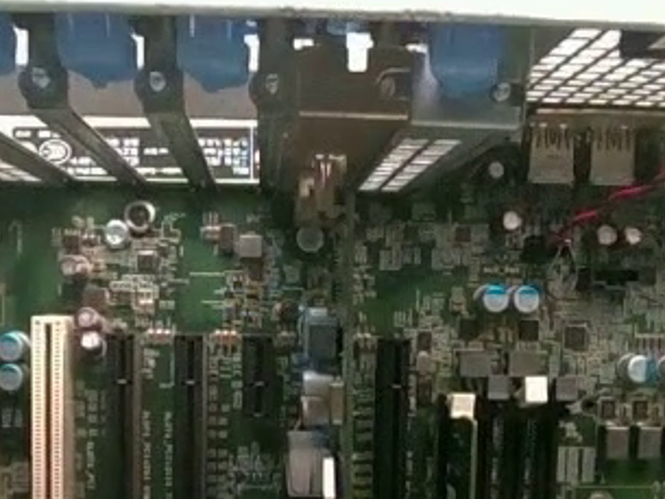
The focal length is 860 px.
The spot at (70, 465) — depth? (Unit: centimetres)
25.0 centimetres
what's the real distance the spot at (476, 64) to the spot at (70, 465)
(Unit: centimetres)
17.3 centimetres
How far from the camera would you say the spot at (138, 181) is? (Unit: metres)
0.255 metres
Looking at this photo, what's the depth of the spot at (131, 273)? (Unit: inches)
10.2 inches
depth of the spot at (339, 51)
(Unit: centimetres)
15.4 centimetres
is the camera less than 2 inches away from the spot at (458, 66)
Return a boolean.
false
